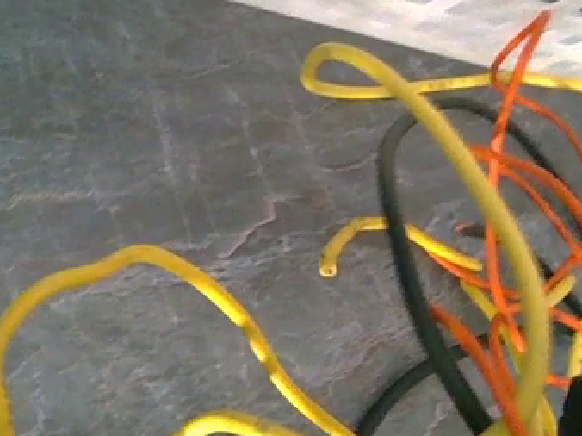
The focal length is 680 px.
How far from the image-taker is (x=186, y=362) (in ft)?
0.451

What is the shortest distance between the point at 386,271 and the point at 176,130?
0.195ft

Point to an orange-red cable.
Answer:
(513, 180)

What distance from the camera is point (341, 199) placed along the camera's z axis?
16.5 centimetres

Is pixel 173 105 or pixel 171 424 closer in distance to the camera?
pixel 171 424

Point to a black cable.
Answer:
(407, 262)

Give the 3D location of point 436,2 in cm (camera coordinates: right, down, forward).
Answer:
(3.2, -4.7, 14.9)

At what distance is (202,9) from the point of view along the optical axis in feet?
0.543

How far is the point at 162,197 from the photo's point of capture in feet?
0.478

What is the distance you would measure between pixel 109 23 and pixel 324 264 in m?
0.075

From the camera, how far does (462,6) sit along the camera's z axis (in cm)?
15.0

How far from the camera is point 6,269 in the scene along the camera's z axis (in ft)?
0.417

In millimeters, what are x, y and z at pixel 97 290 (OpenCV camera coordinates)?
(-39, 15, 134)

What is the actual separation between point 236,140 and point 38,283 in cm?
5.6

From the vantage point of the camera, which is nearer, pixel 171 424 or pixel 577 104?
pixel 171 424

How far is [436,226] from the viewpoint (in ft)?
0.573

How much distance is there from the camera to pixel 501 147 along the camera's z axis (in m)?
0.189

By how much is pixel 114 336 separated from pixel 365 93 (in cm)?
8.9

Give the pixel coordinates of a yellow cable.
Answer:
(241, 319)

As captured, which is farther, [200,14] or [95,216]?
[200,14]
